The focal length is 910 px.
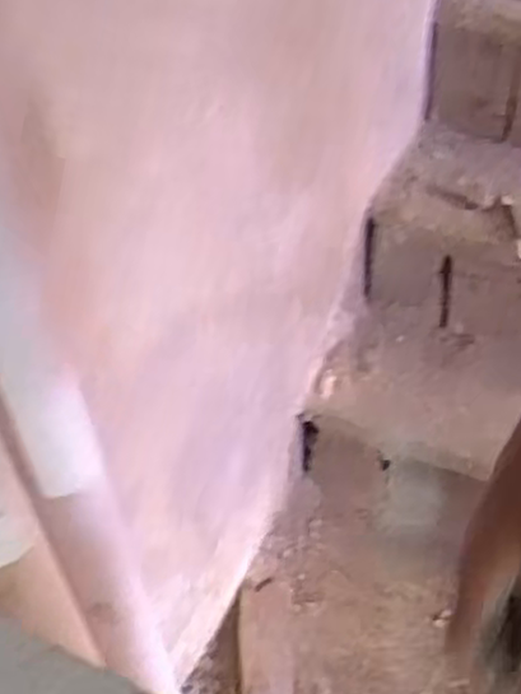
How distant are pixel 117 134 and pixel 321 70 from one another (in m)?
0.516

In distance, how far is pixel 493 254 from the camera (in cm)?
144.1

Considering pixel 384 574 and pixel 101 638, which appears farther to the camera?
pixel 384 574

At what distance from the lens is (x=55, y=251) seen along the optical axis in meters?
0.745

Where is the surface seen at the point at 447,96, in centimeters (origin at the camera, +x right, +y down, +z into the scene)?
(31.8, -42.1, 157.3)

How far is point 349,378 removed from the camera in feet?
5.089

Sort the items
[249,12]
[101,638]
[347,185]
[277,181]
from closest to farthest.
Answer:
[101,638]
[249,12]
[277,181]
[347,185]

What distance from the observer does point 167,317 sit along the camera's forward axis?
40.71 inches

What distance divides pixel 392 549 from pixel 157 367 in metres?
0.671

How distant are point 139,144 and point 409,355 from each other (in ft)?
2.769

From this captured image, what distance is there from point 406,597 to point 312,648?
0.178 meters

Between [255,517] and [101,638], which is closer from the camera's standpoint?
[101,638]

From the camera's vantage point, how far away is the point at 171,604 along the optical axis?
1.275 meters

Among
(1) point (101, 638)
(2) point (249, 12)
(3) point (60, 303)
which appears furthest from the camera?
(2) point (249, 12)

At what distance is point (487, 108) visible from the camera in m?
1.585

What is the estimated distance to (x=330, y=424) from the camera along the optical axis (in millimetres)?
1496

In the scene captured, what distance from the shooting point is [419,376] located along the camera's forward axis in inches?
61.03

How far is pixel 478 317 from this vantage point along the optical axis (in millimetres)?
1515

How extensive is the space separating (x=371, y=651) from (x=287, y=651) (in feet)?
0.459

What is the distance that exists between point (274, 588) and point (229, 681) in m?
0.168

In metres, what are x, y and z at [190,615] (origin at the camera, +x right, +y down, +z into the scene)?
(-0.105, 0.402, 1.331)

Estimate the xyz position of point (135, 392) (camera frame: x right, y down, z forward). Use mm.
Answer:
(-138, 52, 1015)
